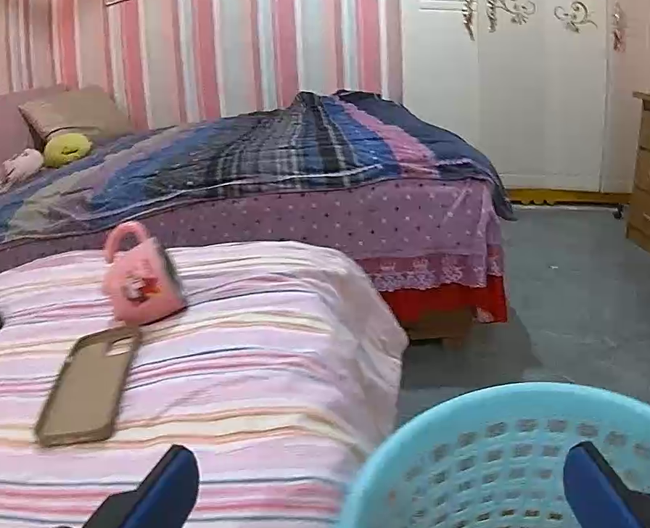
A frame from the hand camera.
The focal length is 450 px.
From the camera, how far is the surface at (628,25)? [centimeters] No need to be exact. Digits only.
189
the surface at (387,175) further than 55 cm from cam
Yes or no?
yes
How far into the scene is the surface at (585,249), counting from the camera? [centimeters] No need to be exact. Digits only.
173
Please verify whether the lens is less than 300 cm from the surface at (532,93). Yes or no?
yes
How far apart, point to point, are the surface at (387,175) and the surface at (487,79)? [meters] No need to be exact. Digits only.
1.56
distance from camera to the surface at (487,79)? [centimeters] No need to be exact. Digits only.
211
